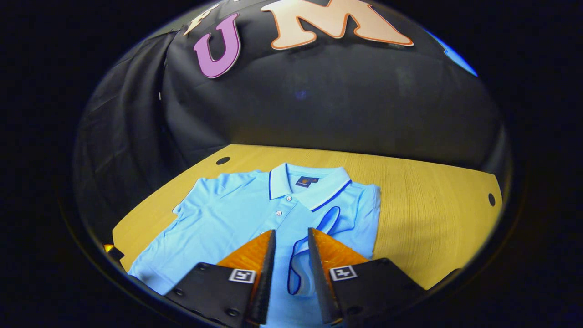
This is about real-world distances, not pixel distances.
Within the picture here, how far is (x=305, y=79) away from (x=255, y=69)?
15.7 centimetres

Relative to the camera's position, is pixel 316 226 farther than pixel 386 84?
No

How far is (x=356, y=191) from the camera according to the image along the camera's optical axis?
0.826 feet

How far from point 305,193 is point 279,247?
12.3 centimetres

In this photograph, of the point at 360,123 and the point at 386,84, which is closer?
the point at 386,84

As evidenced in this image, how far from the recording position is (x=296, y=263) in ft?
0.470

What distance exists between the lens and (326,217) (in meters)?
0.200

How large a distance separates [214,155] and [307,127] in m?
0.432

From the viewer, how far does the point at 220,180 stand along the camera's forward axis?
0.354 meters

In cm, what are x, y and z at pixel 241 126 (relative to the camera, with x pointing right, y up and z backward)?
(-18.8, 17.6, -49.6)

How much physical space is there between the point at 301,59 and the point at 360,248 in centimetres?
44.1

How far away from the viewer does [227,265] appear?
0.237 ft

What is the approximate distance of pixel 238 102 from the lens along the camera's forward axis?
425 millimetres

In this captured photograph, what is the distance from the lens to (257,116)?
0.439 m

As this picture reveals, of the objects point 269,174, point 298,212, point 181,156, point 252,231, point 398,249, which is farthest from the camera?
point 181,156

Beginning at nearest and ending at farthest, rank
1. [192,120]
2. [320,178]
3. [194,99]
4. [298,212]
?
[298,212]
[320,178]
[194,99]
[192,120]

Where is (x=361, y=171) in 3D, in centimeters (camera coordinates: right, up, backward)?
(15.7, -1.0, -30.4)

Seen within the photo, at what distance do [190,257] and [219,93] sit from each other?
563 mm

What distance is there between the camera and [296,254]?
154mm

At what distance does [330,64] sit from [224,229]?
1.468 feet

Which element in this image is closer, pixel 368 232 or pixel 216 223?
pixel 368 232

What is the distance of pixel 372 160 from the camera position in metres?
0.336

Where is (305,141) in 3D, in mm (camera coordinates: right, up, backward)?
(40, 91, -435)
